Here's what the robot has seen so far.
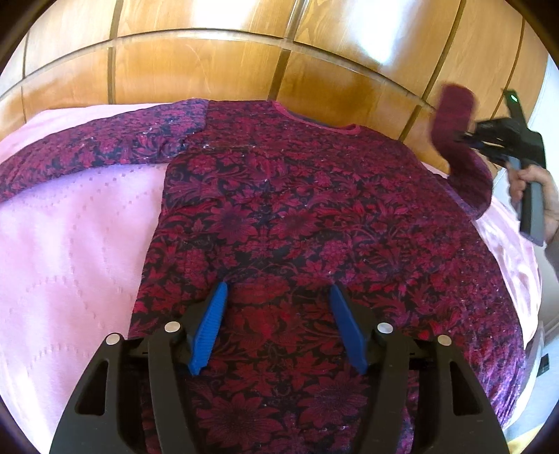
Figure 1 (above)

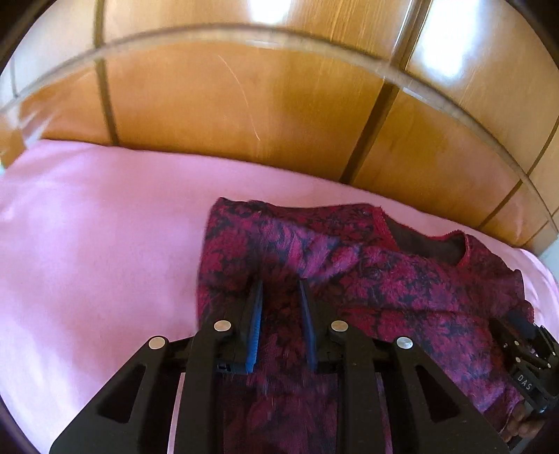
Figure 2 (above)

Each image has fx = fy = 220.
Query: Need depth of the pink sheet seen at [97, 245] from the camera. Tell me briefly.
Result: About 14 centimetres from the camera.
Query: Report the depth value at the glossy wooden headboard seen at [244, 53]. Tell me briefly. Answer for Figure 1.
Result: Approximately 32 centimetres.
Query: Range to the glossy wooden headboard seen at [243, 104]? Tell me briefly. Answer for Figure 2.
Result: The glossy wooden headboard seen at [243, 104] sits about 27 centimetres away.
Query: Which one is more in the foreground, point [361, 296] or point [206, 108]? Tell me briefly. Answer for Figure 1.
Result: Point [361, 296] is closer to the camera.
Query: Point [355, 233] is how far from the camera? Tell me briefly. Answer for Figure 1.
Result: 15 centimetres or so.
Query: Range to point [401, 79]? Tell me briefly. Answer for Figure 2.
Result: 20 centimetres, roughly.
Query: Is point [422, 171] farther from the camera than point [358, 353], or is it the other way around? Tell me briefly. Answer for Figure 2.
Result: Point [422, 171] is more distant.
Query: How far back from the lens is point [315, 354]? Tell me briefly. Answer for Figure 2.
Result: Roughly 7 centimetres.
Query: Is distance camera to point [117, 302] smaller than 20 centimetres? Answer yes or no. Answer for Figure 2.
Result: Yes.
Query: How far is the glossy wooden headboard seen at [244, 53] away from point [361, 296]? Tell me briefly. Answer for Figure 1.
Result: Just about 46 centimetres.
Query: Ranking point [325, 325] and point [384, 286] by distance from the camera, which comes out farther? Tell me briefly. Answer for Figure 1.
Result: I'd go with point [384, 286].
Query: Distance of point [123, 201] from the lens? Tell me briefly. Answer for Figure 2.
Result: Depth: 18 centimetres.
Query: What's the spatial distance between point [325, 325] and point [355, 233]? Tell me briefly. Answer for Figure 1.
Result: Straight line: 8 centimetres.
